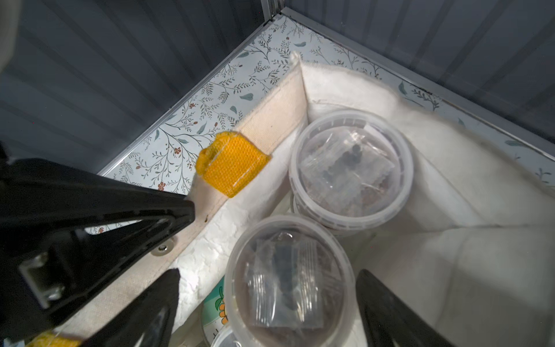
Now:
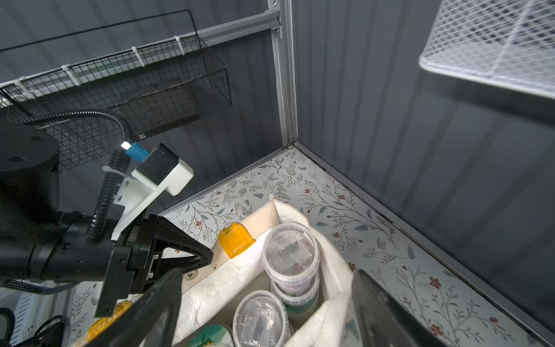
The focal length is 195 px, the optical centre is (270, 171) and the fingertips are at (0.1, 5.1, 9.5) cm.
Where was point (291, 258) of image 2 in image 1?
[353, 179]
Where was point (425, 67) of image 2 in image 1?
out of view
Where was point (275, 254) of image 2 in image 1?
[319, 178]
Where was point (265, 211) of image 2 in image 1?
[285, 94]
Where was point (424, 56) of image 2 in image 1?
out of view
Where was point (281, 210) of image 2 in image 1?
[316, 89]
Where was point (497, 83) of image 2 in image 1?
out of view
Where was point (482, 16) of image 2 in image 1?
out of view
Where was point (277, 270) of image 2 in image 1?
[331, 209]
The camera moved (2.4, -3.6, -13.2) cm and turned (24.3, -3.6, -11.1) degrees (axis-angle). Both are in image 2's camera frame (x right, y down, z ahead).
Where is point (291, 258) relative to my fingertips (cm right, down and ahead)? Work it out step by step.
Match in image 1: (353, 179)
Lens distortion: small
With the camera's turn undone = (353, 179) rotated by (-24.3, 3.6, 11.1) degrees = (368, 291)
Parallax in x = 368 - 291 = 77 px
Pixels from centre = 368 - 270 = 98 px
Depth = (focal length * move right - pixels from centre * move ahead) / parallax = (195 * 2.4 - 98 * (-13.2)) / 77 = (468 - (-1293.6)) / 77 = 1761.6 / 77 = 22.9 cm
Right of the camera: about 2.5 cm
Down from the camera: about 9.6 cm
From the fingertips = (right, down, depth) - fingertips = (2.5, 9.6, 22.9) - (0.1, 5.1, 9.5) = (2.4, 4.5, 13.4) cm
Between the fingers? no
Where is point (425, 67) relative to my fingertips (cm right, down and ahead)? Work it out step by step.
Match in image 1: out of view, so can't triangulate
Depth: about 21.3 cm
Right of the camera: about 17.0 cm
Down from the camera: about -10.6 cm
From the fingertips = (right, down, depth) - fingertips = (17.0, -10.6, 21.3) - (0.1, 5.1, 9.5) = (16.9, -15.7, 11.8) cm
Between the fingers? no
